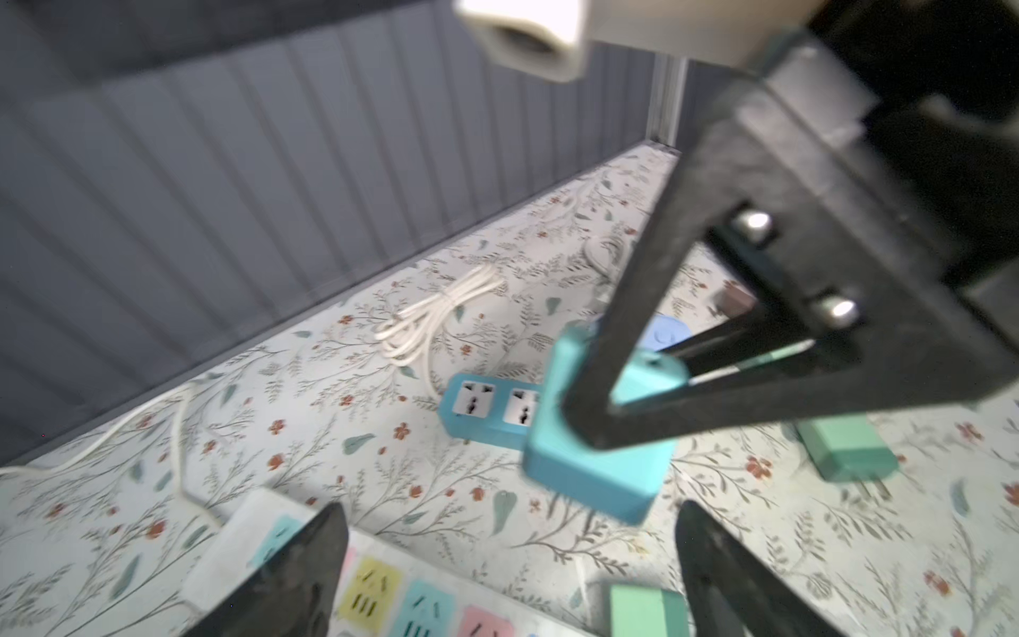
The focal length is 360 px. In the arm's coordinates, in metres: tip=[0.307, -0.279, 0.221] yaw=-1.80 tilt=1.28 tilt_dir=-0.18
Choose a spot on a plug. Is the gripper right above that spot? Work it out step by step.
Plug: at (596, 468)
Going straight down, the gripper lands: below the image
Offset right in the image ≈ 0.026 m
Offset up in the image ≈ 0.013 m
Image right, in the arm's axes = (cos(yaw), sin(yaw)) = (cos(-1.80), sin(-1.80)) = (-0.227, -0.974)
Image up, in the arm's axes = (-sin(yaw), cos(yaw)) = (0.974, -0.227)
Move = offset right × image right + offset up × image up = 0.026 × (-0.227, -0.974) + 0.013 × (0.974, -0.227) = (0.007, -0.028) m
New position = tip + move = (0.307, -0.279) + (0.007, -0.028) = (0.314, -0.307) m
Distance to move = √(0.007² + (-0.028)²) = 0.029 m
Lined up (within 0.02 m)? 0.029 ≥ 0.02, so no
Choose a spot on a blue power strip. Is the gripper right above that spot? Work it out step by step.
Blue power strip: at (484, 407)
Going straight down, the gripper lands: below the image
Offset right in the image ≈ -0.047 m
Offset up in the image ≈ 0.150 m
Image right, in the arm's axes = (cos(yaw), sin(yaw)) = (cos(-1.80), sin(-1.80)) = (-0.227, -0.974)
Image up, in the arm's axes = (-sin(yaw), cos(yaw)) = (0.974, -0.227)
Move = offset right × image right + offset up × image up = -0.047 × (-0.227, -0.974) + 0.150 × (0.974, -0.227) = (0.157, 0.012) m
New position = tip + move = (0.307, -0.279) + (0.157, 0.012) = (0.464, -0.267) m
Distance to move = √(0.157² + 0.012²) = 0.157 m
Lined up (within 0.02 m)? 0.157 ≥ 0.02, so no
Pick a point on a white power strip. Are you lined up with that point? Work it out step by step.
White power strip: at (386, 596)
Going straight down, the gripper lands: below the image
Offset right in the image ≈ -0.111 m
Offset up in the image ≈ 0.021 m
Image right, in the arm's axes = (cos(yaw), sin(yaw)) = (cos(-1.80), sin(-1.80)) = (-0.227, -0.974)
Image up, in the arm's axes = (-sin(yaw), cos(yaw)) = (0.974, -0.227)
Move = offset right × image right + offset up × image up = -0.111 × (-0.227, -0.974) + 0.021 × (0.974, -0.227) = (0.046, 0.103) m
New position = tip + move = (0.307, -0.279) + (0.046, 0.103) = (0.353, -0.176) m
Distance to move = √(0.046² + 0.103²) = 0.113 m
Lined up (within 0.02 m)? 0.113 ≥ 0.02, so no
